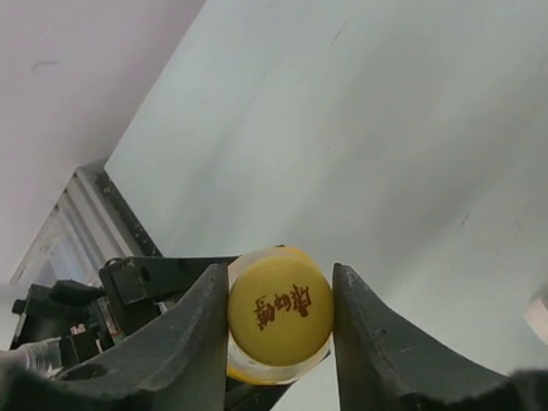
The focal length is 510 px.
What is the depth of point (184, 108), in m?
0.64
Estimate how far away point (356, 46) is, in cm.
49.4
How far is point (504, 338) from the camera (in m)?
0.35
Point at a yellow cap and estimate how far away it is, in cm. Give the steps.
Position in the image: (279, 298)
Opposite edges: (270, 258), (291, 364)
Span in the image = sqrt((291 - 270)^2 + (364 - 258)^2) = 108 px
Physical span ≈ 2.7 cm
Distance = focal length * physical span / span in the image = 510 * 2.7 / 108 = 12.8 cm
